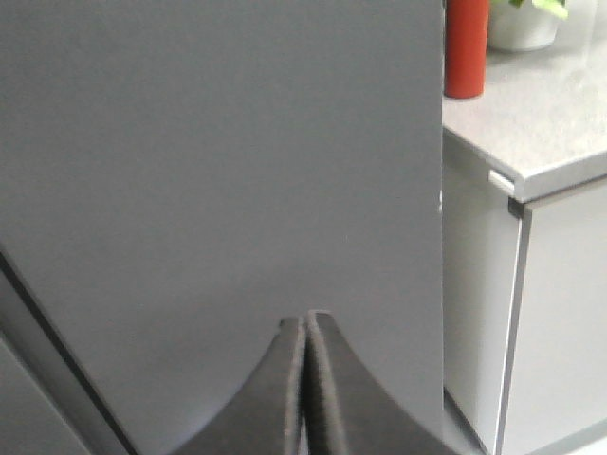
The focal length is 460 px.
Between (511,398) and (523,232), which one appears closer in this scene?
(523,232)

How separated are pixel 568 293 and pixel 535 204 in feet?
0.806

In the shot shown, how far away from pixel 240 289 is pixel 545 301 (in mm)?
577

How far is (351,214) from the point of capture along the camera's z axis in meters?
0.487

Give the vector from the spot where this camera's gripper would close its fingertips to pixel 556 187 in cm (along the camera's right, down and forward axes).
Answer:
(34.9, -7.5, 54.1)

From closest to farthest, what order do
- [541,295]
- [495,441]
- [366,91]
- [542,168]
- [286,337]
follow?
[286,337], [366,91], [542,168], [541,295], [495,441]

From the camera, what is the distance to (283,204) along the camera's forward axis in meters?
0.456

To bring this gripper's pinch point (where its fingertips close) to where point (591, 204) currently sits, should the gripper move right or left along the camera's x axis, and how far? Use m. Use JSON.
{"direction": "right", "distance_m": 0.423}

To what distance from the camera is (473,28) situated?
77.2cm

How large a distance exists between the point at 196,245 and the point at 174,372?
16.7 cm

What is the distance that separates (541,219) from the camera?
682mm

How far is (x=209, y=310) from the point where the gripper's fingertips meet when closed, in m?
0.400

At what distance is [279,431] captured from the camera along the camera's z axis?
0.067m

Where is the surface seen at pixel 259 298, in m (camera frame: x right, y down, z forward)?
(-0.052, 0.088, 0.508)

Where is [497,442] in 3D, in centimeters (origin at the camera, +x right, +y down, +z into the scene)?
(43.3, 51.1, 106.7)

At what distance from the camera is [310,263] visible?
0.504 metres

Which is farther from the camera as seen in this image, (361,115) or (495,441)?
(495,441)

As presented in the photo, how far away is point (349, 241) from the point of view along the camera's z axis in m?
0.505

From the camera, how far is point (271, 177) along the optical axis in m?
0.437

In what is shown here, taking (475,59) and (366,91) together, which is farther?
(475,59)

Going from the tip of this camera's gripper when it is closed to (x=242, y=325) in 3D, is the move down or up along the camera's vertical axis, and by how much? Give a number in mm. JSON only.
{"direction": "down", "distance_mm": 89}

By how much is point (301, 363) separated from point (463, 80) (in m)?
0.841

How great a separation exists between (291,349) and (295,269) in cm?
41.0

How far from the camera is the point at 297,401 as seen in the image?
78 millimetres

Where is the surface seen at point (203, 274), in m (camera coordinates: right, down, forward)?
(-0.106, 0.058, 0.473)

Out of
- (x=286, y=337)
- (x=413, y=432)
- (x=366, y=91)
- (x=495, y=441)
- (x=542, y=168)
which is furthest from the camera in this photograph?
(x=495, y=441)

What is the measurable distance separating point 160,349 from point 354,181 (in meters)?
0.274
